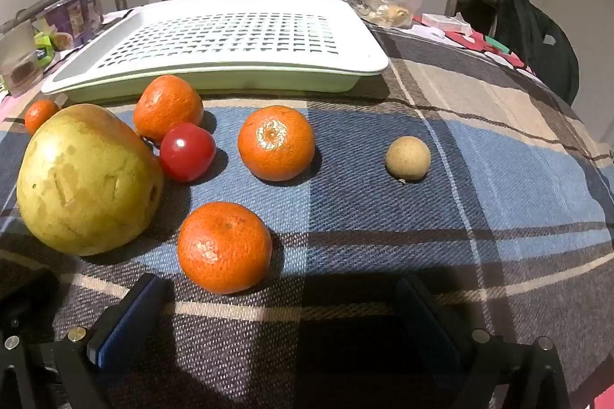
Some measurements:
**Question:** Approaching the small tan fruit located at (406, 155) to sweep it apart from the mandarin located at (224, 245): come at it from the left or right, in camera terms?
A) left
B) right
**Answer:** A) left

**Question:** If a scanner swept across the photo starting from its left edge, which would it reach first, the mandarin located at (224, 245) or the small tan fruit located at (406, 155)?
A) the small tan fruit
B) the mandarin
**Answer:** B) the mandarin

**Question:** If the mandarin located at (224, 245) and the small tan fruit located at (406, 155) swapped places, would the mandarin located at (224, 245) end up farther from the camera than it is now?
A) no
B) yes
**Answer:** B) yes

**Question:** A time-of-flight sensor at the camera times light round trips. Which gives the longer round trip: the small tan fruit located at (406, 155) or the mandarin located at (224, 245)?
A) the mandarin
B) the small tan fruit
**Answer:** B) the small tan fruit

